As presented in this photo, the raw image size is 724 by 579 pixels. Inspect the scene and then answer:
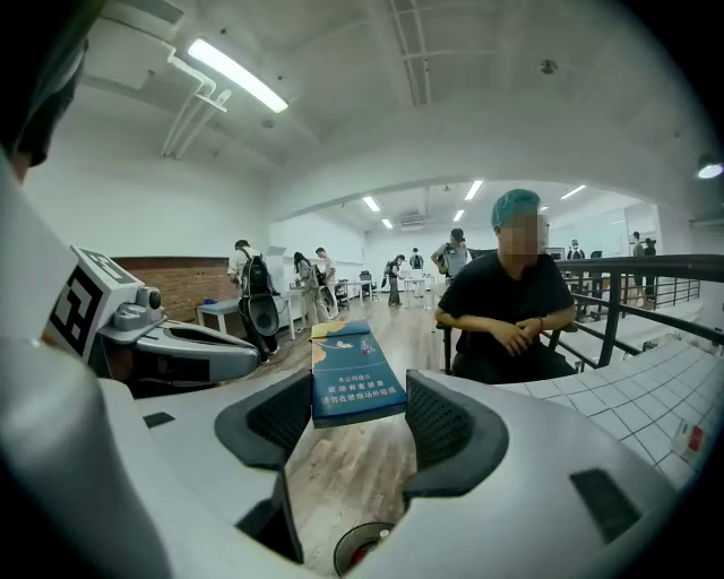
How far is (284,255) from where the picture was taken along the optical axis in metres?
3.232

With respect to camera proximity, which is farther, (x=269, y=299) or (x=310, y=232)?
(x=310, y=232)

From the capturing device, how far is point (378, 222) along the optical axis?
563.1cm

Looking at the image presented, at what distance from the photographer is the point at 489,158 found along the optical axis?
1.553 metres

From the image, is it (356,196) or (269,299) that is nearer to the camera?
(269,299)

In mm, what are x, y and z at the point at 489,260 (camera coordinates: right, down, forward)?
(535, -102, 597)

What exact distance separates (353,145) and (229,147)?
6.131 ft

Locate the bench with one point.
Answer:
[668,390]

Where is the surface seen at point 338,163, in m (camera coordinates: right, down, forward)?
(-0.297, -1.815, 2.208)

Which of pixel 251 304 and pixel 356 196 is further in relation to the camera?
pixel 356 196

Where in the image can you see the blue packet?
(353,379)

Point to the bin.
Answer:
[364,553]

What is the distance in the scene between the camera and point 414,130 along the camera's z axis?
1.769 metres

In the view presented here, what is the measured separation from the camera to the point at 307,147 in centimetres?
232.7

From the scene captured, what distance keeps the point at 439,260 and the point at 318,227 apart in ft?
10.093

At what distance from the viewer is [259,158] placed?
87.18 inches

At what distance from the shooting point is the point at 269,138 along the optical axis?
1947mm

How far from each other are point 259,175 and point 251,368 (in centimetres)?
356.1

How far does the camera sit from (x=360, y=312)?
14.102 ft

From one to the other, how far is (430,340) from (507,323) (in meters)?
1.828
